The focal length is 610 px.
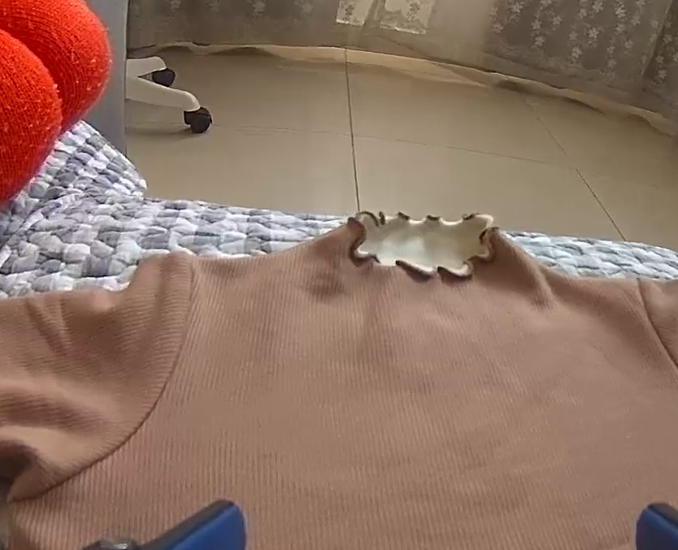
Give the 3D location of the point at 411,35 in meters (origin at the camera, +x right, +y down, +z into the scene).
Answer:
(0.212, -0.791, 1.881)

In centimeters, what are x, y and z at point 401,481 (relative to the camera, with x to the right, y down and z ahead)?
(2.3, 8.1, 22.8)

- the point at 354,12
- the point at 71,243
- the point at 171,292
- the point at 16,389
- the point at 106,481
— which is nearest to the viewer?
the point at 106,481

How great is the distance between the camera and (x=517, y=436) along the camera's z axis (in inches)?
9.90

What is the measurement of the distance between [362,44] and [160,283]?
1.780m

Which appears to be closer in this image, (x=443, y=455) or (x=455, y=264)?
(x=443, y=455)

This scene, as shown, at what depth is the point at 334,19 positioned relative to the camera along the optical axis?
182.0 centimetres

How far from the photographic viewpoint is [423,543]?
0.206 m

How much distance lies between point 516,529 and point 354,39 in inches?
73.87

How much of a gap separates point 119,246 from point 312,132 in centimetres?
116.0

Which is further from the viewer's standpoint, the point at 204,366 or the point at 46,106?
the point at 46,106

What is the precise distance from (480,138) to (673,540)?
1563mm

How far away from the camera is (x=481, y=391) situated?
0.271 m

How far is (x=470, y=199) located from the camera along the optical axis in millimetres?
1301

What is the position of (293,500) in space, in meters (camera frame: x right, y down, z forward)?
(-0.018, 0.083, 0.216)

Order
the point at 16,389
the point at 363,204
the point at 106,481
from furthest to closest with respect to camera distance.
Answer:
the point at 363,204, the point at 16,389, the point at 106,481

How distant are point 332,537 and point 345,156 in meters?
1.228

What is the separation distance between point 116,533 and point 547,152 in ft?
5.238

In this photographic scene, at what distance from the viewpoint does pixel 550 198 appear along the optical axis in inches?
53.84

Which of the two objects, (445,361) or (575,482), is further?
(445,361)

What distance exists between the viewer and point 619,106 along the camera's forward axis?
1986 millimetres

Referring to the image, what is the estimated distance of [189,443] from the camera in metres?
0.229

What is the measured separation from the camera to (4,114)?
1.018 ft
